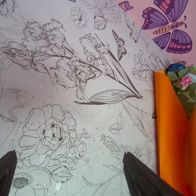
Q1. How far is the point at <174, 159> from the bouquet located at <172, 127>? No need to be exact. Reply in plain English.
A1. ~95 millimetres

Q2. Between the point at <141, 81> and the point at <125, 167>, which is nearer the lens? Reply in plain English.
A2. Should be the point at <125, 167>.

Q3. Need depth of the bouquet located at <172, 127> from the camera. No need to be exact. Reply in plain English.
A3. It's roughly 462 millimetres from the lens.

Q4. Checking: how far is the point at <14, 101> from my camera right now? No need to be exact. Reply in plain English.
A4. The depth is 152 millimetres.

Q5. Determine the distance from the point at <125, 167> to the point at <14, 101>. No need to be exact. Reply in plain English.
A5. Roughly 171 millimetres in a straight line.

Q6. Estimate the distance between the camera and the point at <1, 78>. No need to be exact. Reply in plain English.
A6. Somewhere near 143 millimetres.

